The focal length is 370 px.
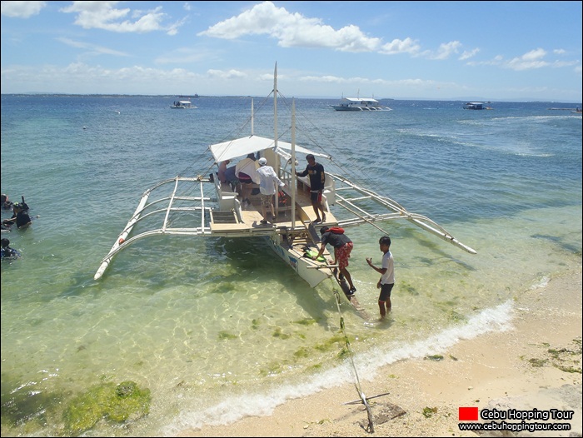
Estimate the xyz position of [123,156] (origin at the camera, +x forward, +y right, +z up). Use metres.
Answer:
(32.62, -14.81, 5.48)

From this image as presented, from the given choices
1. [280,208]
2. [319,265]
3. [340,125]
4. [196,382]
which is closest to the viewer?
[196,382]

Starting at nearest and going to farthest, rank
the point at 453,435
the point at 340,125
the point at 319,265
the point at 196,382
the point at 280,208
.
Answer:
1. the point at 453,435
2. the point at 196,382
3. the point at 319,265
4. the point at 280,208
5. the point at 340,125

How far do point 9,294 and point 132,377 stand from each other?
238 inches

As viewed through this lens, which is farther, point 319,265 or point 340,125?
point 340,125

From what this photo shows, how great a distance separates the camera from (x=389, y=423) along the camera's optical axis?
20.0 ft

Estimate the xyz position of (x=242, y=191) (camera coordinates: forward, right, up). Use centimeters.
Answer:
(1414, -186, 107)

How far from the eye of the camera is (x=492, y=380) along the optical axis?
721 cm

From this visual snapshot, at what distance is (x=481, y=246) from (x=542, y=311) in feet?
16.2

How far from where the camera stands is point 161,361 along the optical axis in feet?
26.6

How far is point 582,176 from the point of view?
27281mm

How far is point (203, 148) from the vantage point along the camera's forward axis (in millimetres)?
39188

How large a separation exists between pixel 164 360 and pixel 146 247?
671cm

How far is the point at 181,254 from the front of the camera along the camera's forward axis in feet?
43.9

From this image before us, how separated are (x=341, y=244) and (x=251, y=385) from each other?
13.0 ft

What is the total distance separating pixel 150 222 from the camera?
55.2 ft

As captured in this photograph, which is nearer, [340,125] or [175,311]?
[175,311]

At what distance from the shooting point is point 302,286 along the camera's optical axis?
437 inches

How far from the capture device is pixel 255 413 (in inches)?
263

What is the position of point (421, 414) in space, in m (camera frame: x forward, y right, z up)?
(6.33, 2.22, -3.35)

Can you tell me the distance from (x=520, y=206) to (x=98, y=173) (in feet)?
87.7

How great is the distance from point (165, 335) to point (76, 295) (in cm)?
372

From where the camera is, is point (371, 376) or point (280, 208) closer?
point (371, 376)
